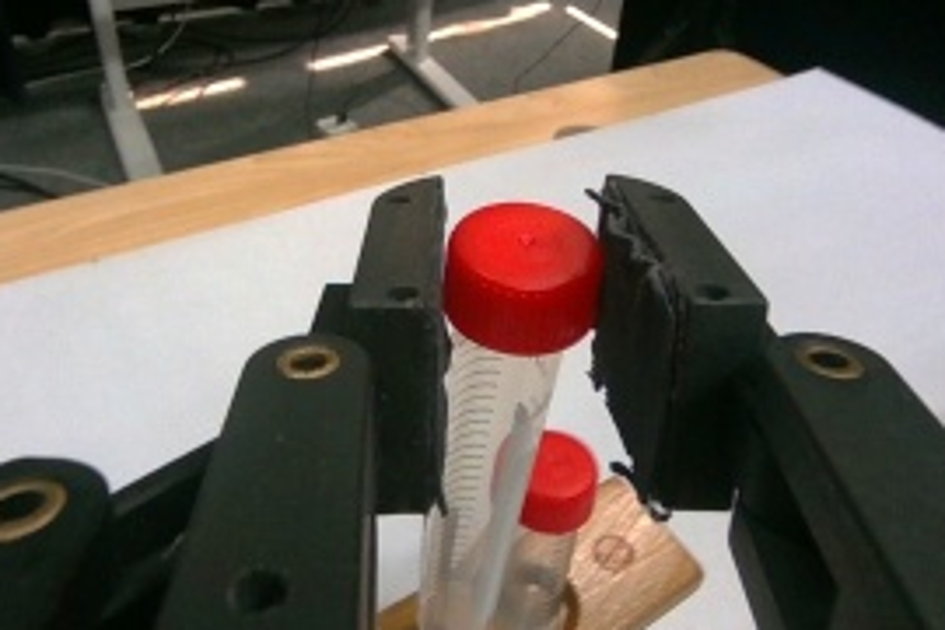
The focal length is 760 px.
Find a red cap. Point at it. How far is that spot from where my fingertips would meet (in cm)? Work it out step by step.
Where the fingertips would meet: at (517, 269), depth ≈ 11.4 cm
Red cap: at (519, 250), depth ≈ 9.5 cm
Ahead = object depth - fingertip depth = 9.5 - 11.4 = -1.9 cm
Right of the fingertips ≈ -0.1 cm
Down from the fingertips ≈ -0.4 cm
Straight-line distance = √(ahead² + right² + down²) = √((-1.9)² + (-0.1)² + (-0.4)²) = 1.9 cm
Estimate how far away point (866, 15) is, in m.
1.238
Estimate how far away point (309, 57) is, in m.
2.006
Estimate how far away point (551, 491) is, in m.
0.160
